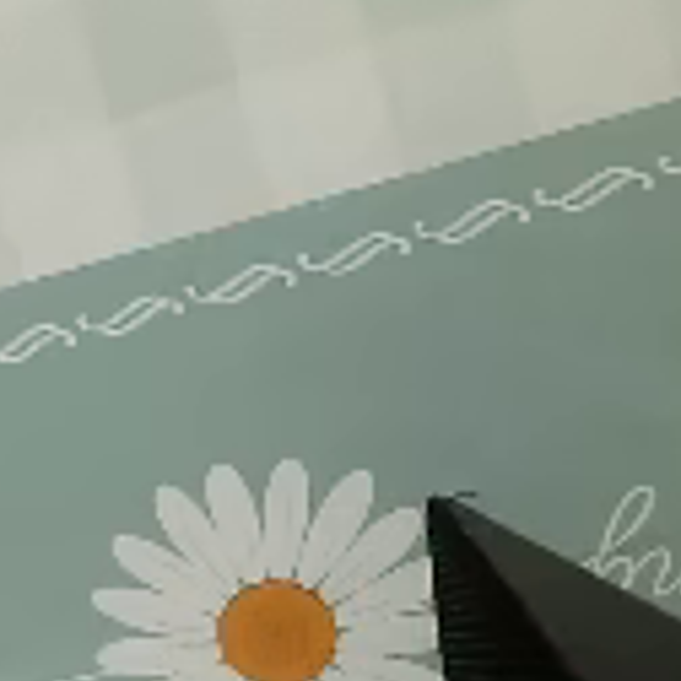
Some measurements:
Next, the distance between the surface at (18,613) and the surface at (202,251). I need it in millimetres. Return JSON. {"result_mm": 136}
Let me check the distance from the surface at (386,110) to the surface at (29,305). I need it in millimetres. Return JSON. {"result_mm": 122}
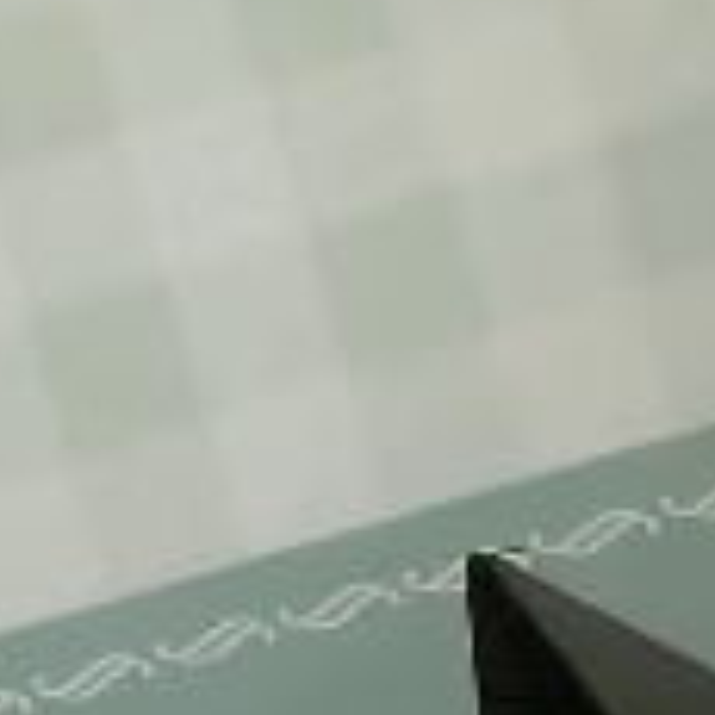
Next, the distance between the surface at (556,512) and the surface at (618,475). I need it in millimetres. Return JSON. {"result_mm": 19}
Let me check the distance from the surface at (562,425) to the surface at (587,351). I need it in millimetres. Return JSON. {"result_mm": 21}
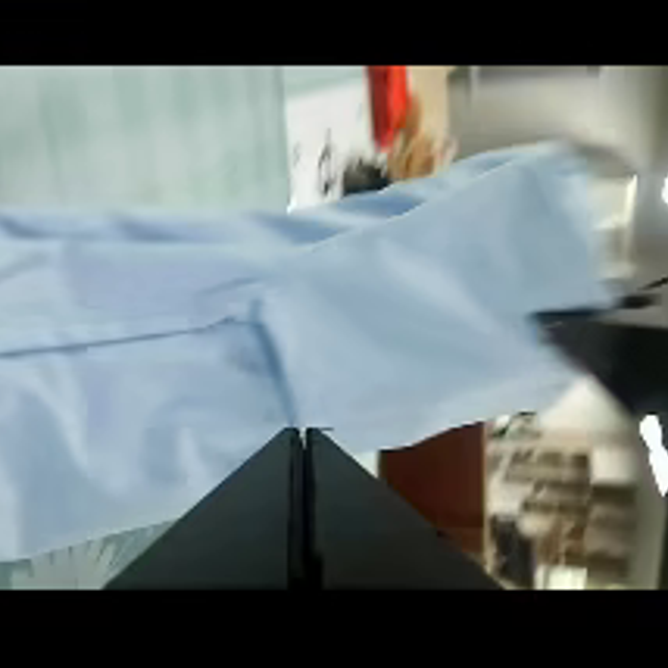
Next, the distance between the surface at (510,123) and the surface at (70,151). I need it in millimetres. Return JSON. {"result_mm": 2994}
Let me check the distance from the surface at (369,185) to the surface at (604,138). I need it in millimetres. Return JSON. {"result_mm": 2210}
